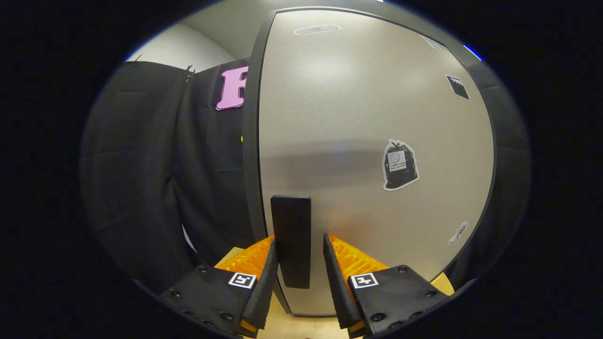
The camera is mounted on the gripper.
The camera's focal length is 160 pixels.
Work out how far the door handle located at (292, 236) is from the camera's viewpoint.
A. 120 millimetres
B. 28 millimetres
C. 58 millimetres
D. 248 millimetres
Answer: A. 120 millimetres
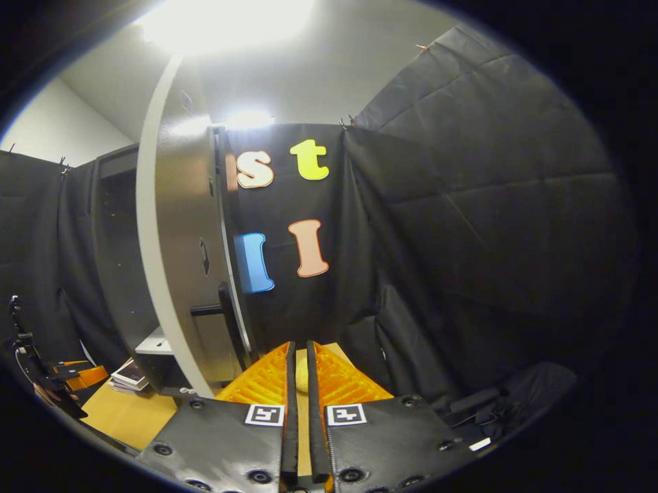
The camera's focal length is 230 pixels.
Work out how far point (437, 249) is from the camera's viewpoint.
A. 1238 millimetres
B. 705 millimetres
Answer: B. 705 millimetres
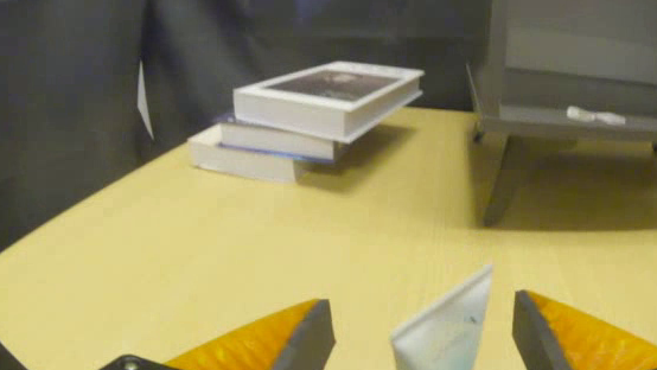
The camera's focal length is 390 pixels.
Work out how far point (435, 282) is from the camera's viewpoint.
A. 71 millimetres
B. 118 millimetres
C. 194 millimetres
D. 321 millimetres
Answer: D. 321 millimetres
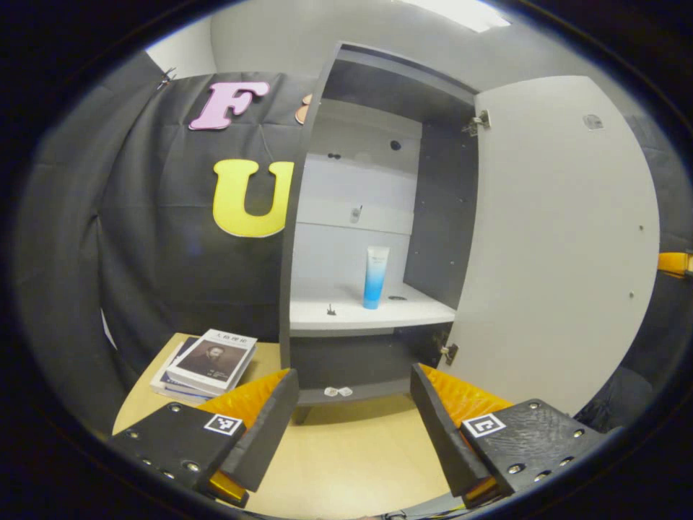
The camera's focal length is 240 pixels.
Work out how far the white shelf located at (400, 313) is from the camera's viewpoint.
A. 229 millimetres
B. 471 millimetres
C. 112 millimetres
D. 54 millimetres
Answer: B. 471 millimetres
